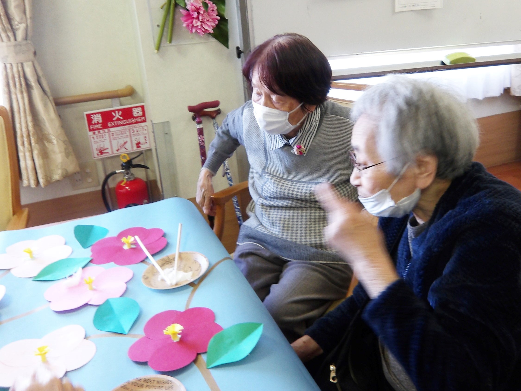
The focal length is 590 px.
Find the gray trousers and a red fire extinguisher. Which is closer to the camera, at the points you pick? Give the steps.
Gray trousers: at (292, 287), depth ≈ 210.0 cm
Red fire extinguisher: at (127, 185), depth ≈ 342.6 cm
Comparison: 210.0 < 342.6
Answer: gray trousers
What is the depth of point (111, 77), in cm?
347.6
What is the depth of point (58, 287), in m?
1.694
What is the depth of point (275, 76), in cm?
214.9
